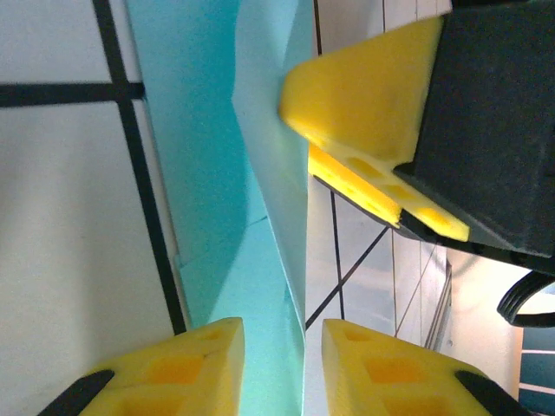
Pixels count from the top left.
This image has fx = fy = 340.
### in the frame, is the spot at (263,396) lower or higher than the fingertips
lower

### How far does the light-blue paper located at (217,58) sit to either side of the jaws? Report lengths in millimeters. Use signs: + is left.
+18

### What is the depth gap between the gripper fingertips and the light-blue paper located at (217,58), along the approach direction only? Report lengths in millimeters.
36

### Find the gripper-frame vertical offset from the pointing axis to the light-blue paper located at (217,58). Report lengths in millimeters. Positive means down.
-68

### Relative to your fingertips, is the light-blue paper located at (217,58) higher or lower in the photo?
higher

